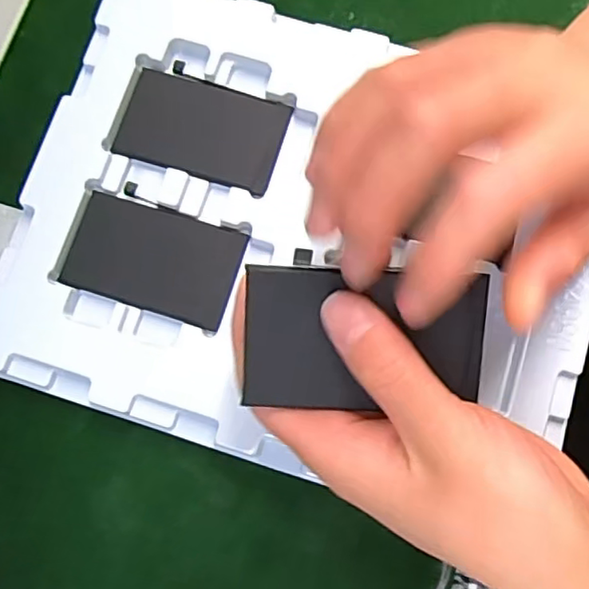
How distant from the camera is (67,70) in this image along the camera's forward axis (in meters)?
0.336

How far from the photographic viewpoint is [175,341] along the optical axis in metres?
0.287

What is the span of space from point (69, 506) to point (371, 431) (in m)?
0.171

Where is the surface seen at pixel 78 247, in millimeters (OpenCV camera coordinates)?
(-105, -23, 298)

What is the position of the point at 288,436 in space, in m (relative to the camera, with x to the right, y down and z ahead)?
(-0.002, 0.048, 0.207)

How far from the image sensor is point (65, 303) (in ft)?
0.947

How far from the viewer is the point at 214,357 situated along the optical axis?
0.931 ft

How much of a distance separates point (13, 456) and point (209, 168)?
6.70 inches

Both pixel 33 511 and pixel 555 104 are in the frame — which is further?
pixel 33 511

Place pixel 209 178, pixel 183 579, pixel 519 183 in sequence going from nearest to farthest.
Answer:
1. pixel 519 183
2. pixel 183 579
3. pixel 209 178

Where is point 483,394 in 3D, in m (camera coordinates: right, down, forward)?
(0.086, 0.046, 0.280)

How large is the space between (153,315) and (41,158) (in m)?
0.098

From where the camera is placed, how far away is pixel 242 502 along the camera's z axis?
0.926 feet

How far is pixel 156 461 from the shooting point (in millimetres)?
292

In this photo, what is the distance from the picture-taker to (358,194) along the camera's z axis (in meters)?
0.171

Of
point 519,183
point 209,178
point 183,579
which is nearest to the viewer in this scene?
point 519,183

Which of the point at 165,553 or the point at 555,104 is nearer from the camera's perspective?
the point at 555,104

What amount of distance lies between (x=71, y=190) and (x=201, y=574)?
0.627ft

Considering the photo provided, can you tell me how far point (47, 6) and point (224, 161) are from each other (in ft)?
0.463

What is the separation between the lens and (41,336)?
0.285 m

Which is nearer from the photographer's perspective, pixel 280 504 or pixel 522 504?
pixel 522 504

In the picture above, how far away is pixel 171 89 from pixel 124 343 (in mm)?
131

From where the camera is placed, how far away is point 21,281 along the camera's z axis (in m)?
0.293
